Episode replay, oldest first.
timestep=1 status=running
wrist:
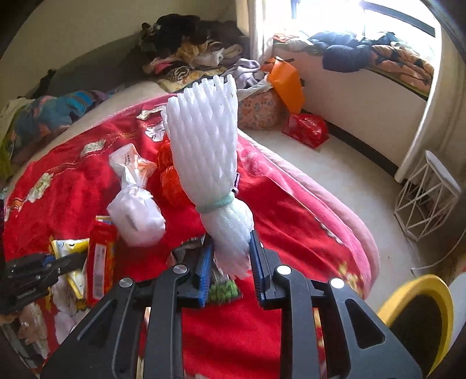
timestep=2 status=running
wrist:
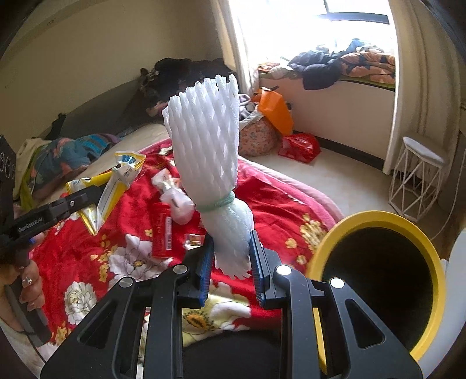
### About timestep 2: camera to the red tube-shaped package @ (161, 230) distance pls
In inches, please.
10.9 in

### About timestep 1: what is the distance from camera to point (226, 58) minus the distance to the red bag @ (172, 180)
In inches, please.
43.9 in

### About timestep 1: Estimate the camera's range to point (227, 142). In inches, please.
3.5 in

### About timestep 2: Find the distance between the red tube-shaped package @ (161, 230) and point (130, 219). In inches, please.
6.2 in

